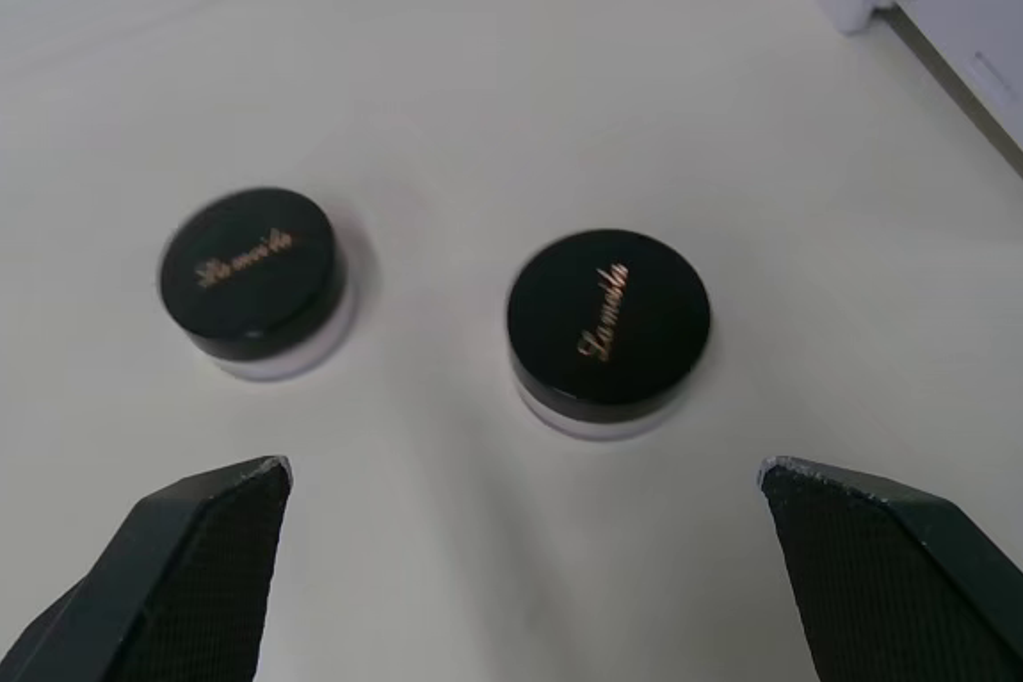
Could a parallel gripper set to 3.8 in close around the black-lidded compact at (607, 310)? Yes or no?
Yes

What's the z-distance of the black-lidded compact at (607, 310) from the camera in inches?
7

